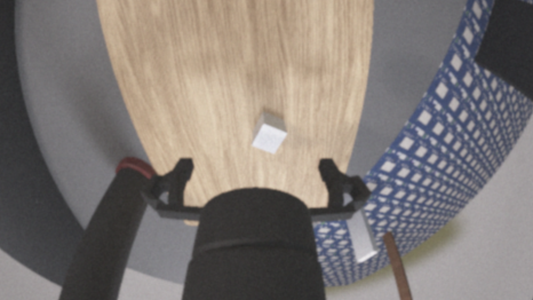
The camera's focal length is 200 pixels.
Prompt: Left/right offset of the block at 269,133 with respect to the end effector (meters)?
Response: About 0.016 m to the right, I think.

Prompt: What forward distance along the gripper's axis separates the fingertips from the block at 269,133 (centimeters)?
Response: 8.7 cm ahead.

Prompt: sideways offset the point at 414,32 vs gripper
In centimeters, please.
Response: 20.4 cm to the right, more or less.

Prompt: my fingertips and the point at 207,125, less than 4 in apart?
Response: No.

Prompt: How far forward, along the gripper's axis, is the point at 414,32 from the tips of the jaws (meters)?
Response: Still 0.115 m.

